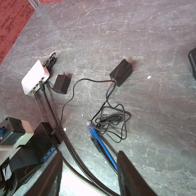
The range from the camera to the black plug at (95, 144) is 9 in.
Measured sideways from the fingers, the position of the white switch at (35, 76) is 7 in left.
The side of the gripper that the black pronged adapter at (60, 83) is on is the left.
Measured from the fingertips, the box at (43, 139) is 8 in away.
